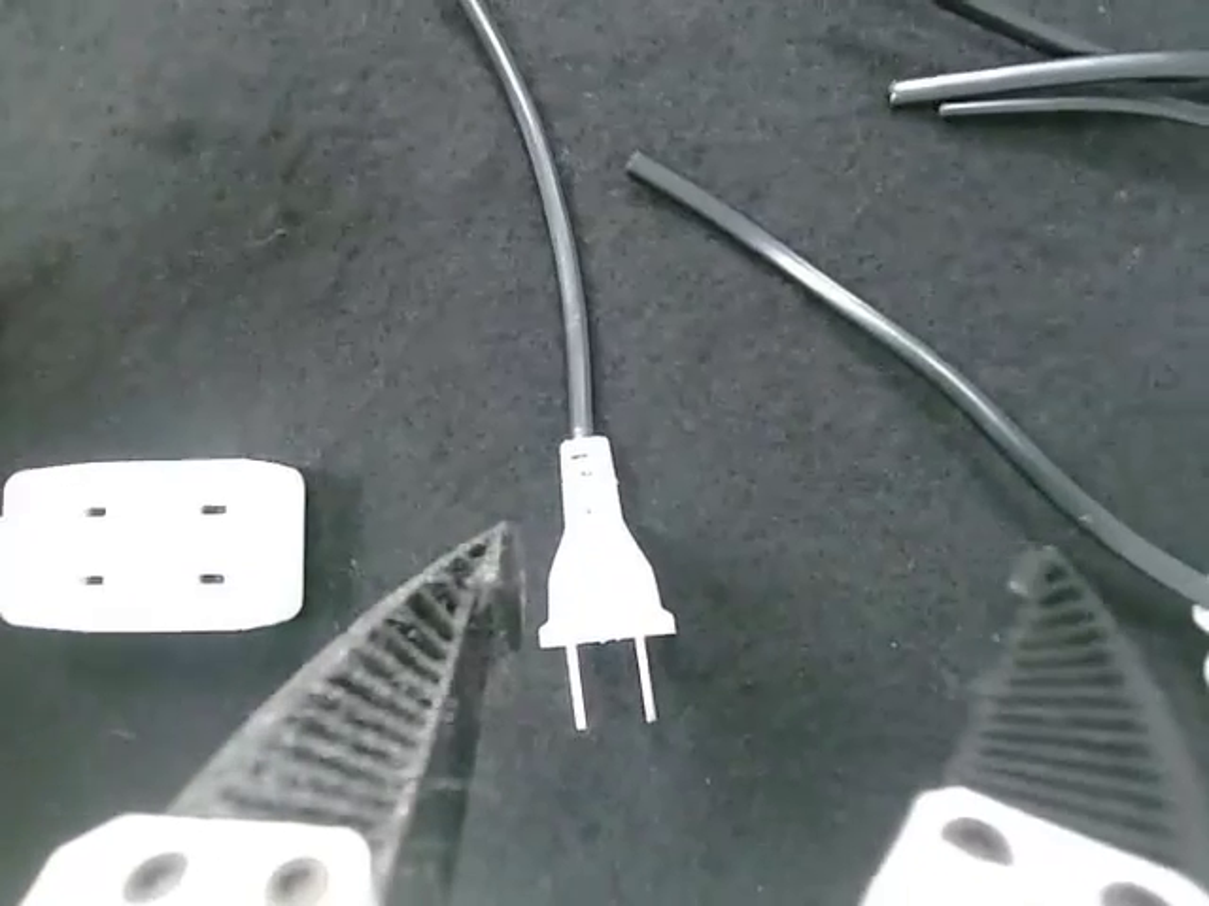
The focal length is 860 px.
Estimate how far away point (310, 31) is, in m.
0.18
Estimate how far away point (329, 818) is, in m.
0.08
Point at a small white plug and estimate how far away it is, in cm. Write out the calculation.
Pixel: (601, 595)
Edge pixels: (547, 603), (649, 566)
Size in the image = sqrt((649 - 547)**2 + (603 - 566)**2) = 109 px
Physical size ~ 1.9 cm
Depth = focal length * physical size / size in the image = 860 * 1.9 / 109 = 15.0 cm
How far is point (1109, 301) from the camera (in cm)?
16.3
